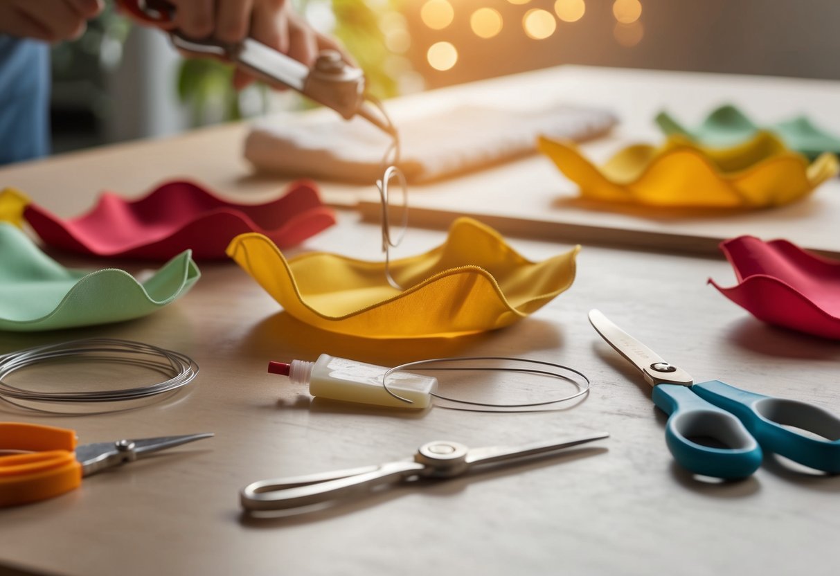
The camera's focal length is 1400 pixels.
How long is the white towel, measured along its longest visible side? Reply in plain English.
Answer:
The actual length of the white towel is close to 0.278 meters.
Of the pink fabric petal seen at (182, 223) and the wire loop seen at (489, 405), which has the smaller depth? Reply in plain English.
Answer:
Of the pink fabric petal seen at (182, 223) and the wire loop seen at (489, 405), the camera is closer to the wire loop.
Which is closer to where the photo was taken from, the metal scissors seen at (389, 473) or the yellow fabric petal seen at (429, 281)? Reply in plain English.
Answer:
Between the yellow fabric petal seen at (429, 281) and the metal scissors seen at (389, 473), the nearer to the camera turns out to be the metal scissors.
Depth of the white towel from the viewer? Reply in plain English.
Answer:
The range from the camera to the white towel is 1.075 meters.
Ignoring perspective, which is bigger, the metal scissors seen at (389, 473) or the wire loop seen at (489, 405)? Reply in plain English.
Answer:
Between the metal scissors seen at (389, 473) and the wire loop seen at (489, 405), the one that would be longer end to end is the metal scissors.
